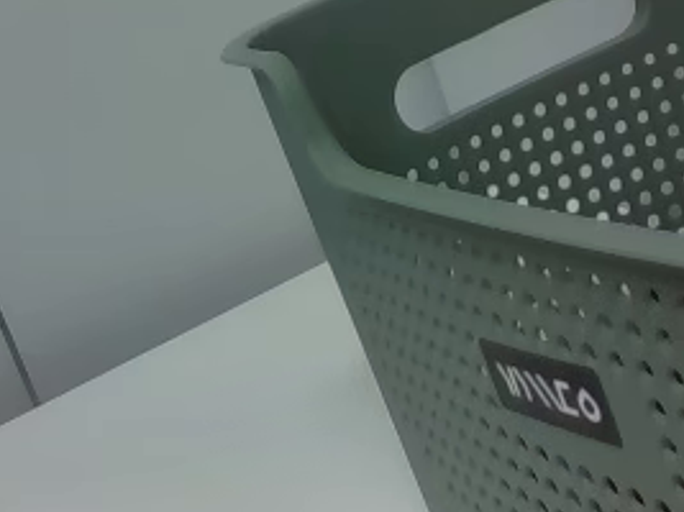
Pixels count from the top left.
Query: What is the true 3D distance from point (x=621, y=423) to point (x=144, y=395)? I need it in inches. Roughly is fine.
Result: 18 inches
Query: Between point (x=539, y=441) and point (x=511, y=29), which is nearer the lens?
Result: point (x=539, y=441)
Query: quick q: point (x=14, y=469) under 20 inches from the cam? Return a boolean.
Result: false
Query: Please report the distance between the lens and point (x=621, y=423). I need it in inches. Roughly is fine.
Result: 16 inches
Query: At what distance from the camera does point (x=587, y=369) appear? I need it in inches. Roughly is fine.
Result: 16 inches
